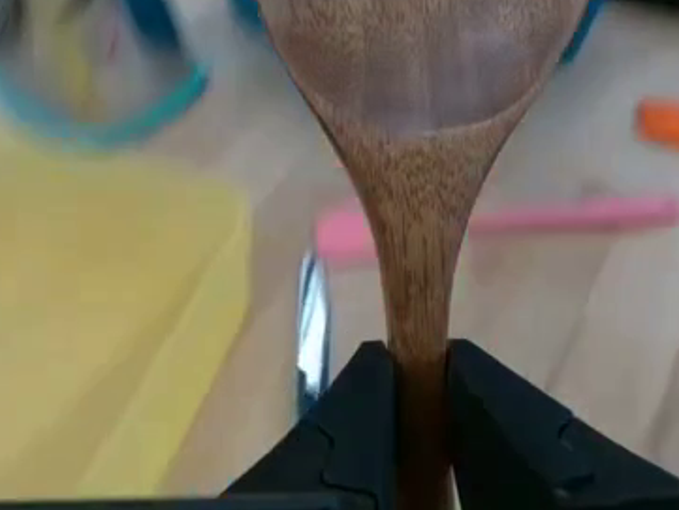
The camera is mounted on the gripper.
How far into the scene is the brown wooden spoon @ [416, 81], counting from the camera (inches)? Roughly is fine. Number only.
4
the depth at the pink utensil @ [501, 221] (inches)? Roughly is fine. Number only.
13
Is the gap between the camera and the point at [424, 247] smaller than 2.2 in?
no
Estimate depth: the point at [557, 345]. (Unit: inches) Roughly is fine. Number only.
11
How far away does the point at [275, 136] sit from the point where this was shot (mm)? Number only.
398
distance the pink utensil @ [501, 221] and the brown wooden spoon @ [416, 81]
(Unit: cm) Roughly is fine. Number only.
26
